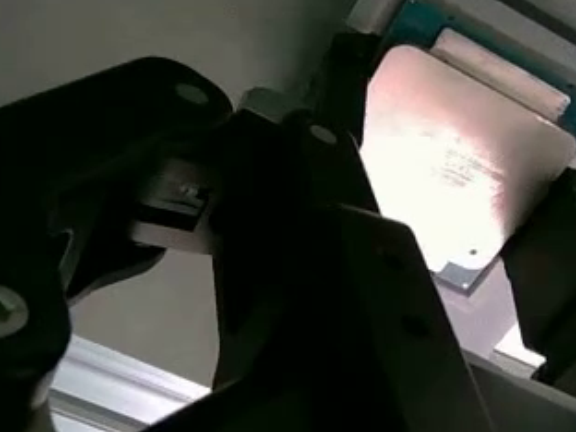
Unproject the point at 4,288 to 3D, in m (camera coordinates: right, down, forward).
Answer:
(-0.025, 0.007, 0.071)

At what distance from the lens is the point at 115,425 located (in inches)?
9.40

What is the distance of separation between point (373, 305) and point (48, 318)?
31 millimetres

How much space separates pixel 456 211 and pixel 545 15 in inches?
1.67

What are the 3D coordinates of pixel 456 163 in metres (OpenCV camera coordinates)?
(0.033, -0.010, 0.141)

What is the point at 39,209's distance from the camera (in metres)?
0.081

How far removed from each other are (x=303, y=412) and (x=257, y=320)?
24mm

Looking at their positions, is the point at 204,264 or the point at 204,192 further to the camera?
the point at 204,264

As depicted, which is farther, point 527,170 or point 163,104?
point 527,170

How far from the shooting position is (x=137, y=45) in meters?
0.156

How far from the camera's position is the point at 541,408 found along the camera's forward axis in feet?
0.276

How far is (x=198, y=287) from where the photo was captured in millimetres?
192

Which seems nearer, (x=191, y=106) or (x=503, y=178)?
(x=191, y=106)

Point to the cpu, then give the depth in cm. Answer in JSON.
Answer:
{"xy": [456, 150], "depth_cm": 13.9}

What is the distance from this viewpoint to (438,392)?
2.78 inches

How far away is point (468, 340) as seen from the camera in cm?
18.7

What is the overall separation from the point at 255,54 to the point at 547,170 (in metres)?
0.064

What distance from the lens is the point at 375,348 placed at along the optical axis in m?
0.072
